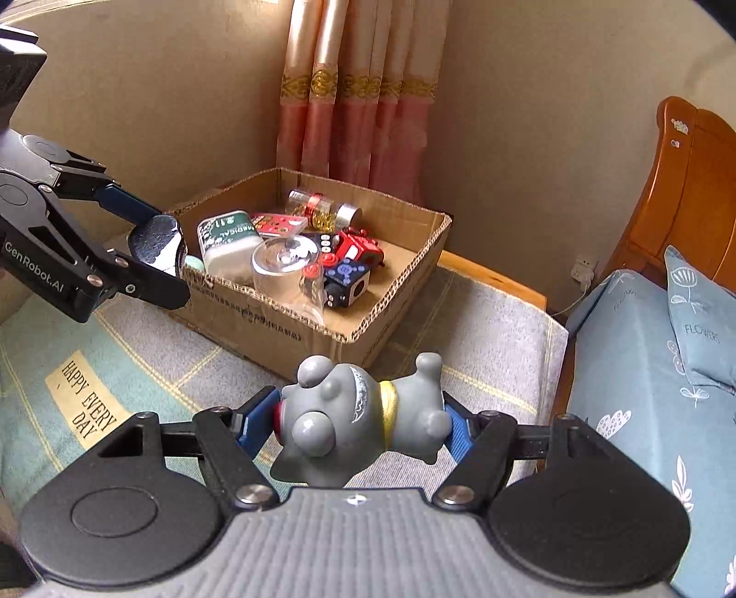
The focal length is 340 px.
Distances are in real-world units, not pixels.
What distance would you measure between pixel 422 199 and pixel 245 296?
1122mm

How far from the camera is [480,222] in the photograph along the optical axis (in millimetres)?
1182

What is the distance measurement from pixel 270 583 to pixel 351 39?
71.4 centimetres

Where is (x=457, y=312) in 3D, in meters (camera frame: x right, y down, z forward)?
(0.113, -0.004, 0.369)

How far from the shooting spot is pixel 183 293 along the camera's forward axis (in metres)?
0.16

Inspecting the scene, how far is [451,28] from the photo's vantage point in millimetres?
799

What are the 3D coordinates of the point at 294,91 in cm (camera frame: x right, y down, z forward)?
(-11.2, -40.5, 51.5)

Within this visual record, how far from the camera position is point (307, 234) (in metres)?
0.40

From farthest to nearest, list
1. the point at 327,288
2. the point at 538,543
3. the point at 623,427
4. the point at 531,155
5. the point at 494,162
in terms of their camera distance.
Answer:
the point at 494,162, the point at 531,155, the point at 623,427, the point at 327,288, the point at 538,543

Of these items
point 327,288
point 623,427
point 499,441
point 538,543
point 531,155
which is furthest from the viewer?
point 531,155

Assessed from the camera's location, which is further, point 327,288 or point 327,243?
point 327,243

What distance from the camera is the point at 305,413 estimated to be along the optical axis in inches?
4.41

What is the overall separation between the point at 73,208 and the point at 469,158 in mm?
1144

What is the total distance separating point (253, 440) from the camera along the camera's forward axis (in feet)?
0.34

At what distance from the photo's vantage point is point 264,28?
450 millimetres

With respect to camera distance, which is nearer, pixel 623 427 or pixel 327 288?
pixel 327 288

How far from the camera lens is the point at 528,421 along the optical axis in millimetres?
273

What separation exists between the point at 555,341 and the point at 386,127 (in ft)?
2.06

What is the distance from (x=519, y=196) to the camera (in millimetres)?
1051

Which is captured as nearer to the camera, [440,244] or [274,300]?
[274,300]

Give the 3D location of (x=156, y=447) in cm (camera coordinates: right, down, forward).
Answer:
(-4.9, 3.2, 6.9)

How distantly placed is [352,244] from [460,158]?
94.8 cm

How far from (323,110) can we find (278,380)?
1.633 ft
